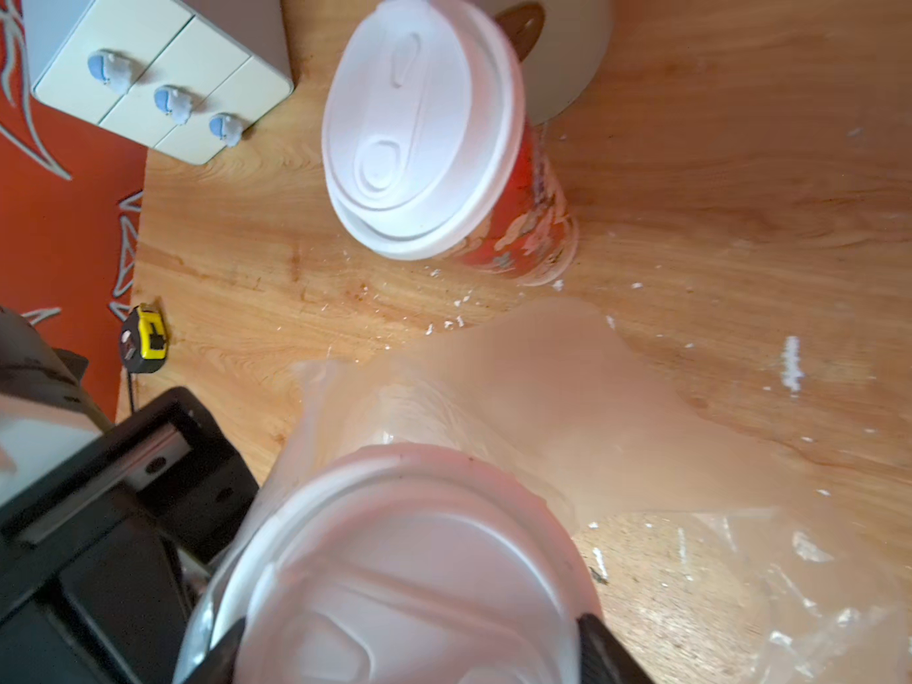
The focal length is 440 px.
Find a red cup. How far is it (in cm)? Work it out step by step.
Pixel: (443, 152)
Opposite edges: (326, 187), (529, 121)
Size in pixels = sqrt((529 - 326)^2 + (187 - 121)^2) = 213 px
Actual size ≈ 8.3 cm
Depth = focal length * actual size / size in pixels = 440 * 8.3 / 213 = 17.1 cm
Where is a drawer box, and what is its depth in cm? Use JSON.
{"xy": [160, 77], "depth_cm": 40.4}
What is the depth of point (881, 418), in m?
0.229
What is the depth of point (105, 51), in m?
0.369
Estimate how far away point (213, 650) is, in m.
0.083
